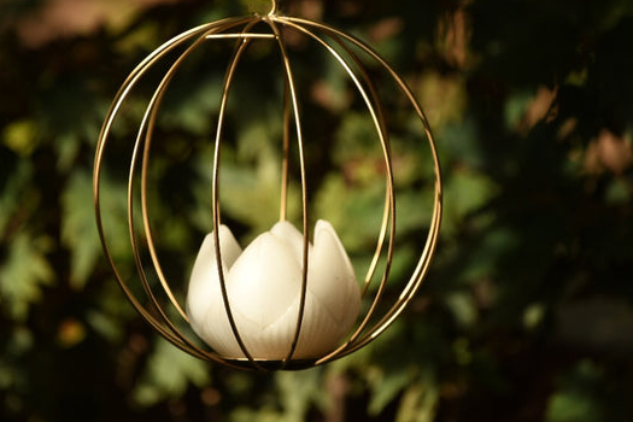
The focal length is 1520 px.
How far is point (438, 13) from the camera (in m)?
1.22
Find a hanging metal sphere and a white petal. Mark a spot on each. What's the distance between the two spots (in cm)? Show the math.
Hanging metal sphere: pixel (285, 259), depth: about 83.1 cm
White petal: pixel (333, 275), depth: about 83.9 cm
Offset in the image plane: about 2.8 cm
Depth offset = 83.9 - 83.1 = 0.8 cm
Distance = sqrt(offset in the image plane^2 + depth offset^2) = sqrt(2.8^2 + 0.8^2) = 2.9 cm
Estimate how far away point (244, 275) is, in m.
0.83
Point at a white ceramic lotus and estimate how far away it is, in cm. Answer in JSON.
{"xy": [274, 293], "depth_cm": 82.1}
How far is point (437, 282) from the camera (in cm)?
118.1
